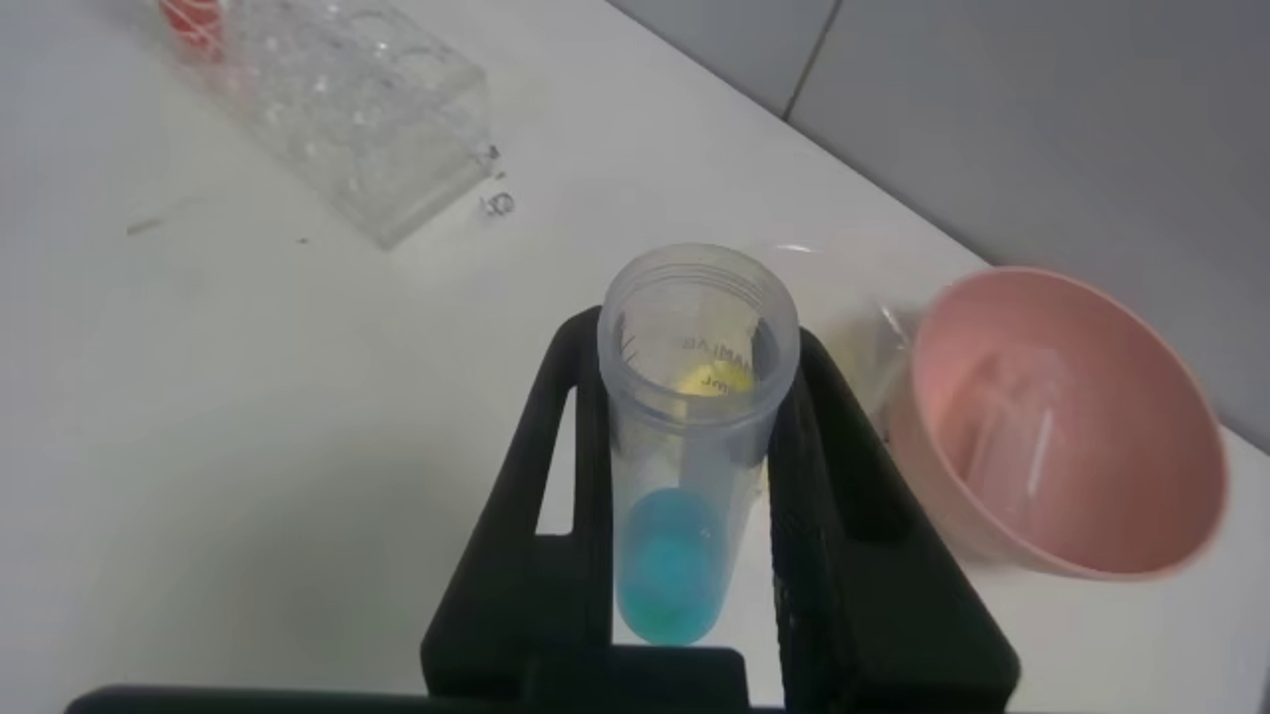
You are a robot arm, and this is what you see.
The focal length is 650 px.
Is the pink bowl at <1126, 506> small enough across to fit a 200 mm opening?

yep

